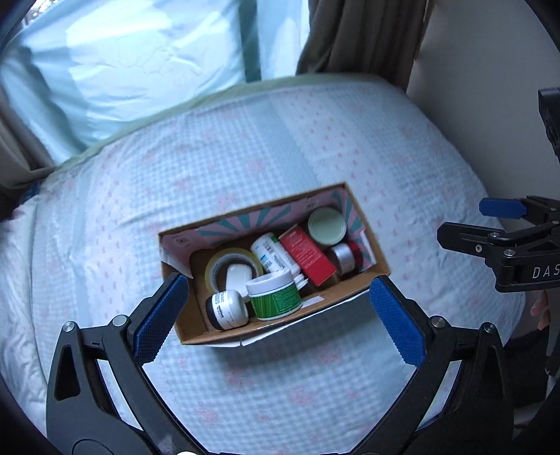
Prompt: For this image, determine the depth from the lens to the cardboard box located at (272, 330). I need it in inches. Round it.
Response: The cardboard box located at (272, 330) appears at a camera distance of 10 inches.

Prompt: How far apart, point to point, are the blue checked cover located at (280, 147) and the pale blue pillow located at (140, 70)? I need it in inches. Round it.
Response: The estimated distance from the pale blue pillow located at (140, 70) to the blue checked cover located at (280, 147) is 28 inches.

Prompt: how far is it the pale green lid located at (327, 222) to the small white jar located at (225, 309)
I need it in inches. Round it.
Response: Measured point to point, the pale green lid located at (327, 222) and the small white jar located at (225, 309) are 9 inches apart.

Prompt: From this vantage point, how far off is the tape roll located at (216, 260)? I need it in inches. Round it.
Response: Along the camera's viewing axis, the tape roll located at (216, 260) is 14 inches out.

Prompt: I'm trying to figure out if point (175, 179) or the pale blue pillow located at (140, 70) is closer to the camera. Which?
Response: Of point (175, 179) and the pale blue pillow located at (140, 70), nearest the camera position is point (175, 179).

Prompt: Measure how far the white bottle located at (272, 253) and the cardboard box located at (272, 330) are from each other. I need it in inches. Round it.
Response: The real-world distance between the white bottle located at (272, 253) and the cardboard box located at (272, 330) is approximately 5 inches.

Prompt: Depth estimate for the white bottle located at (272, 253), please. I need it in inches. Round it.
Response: Along the camera's viewing axis, the white bottle located at (272, 253) is 14 inches out.

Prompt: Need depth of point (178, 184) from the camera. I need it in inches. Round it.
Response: In camera coordinates, point (178, 184) has a depth of 18 inches.

